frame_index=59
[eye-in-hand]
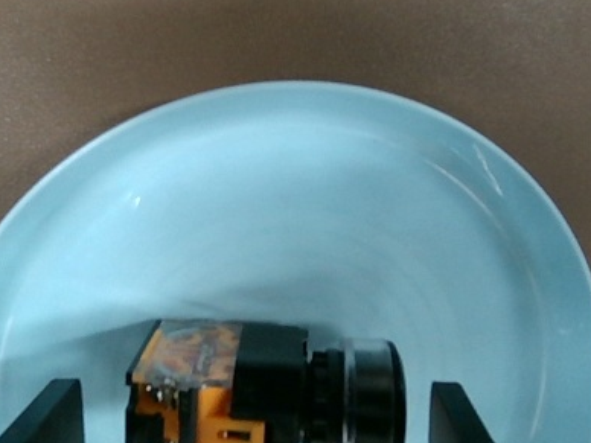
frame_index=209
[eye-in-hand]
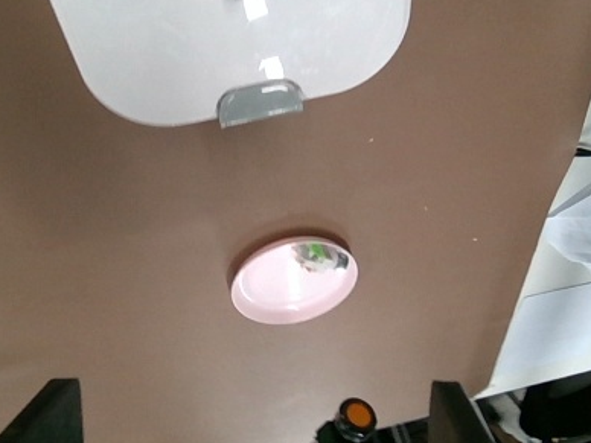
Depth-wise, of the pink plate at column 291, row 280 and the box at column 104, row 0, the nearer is the box.
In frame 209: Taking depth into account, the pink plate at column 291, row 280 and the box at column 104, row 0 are 54.8 cm apart.
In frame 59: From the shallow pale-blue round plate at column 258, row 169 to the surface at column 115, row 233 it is 4.2 cm.
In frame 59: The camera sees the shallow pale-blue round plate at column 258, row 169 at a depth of 15.8 cm.
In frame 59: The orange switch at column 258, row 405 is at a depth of 14.1 cm.
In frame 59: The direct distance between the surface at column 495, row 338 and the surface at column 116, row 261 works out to 11.4 cm.
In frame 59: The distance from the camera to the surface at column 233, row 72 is 15.9 cm.
